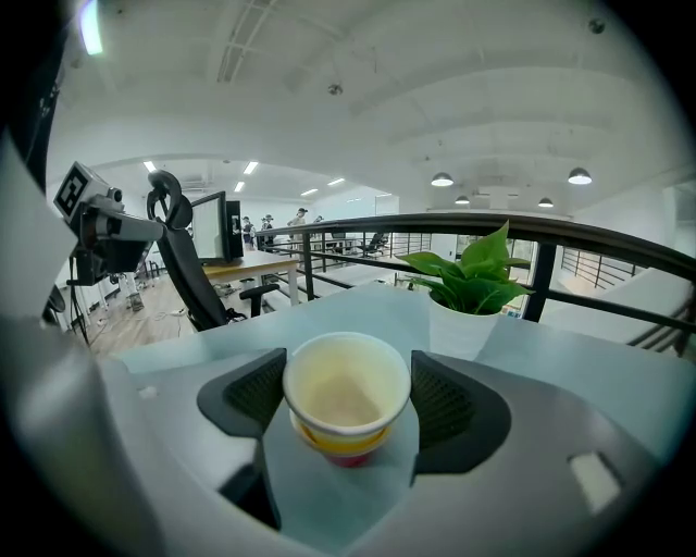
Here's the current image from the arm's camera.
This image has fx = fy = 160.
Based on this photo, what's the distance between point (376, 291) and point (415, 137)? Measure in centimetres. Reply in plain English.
Around 484 cm.
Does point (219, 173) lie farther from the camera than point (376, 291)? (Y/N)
Y
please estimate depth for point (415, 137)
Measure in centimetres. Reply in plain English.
I'd estimate 339 cm.
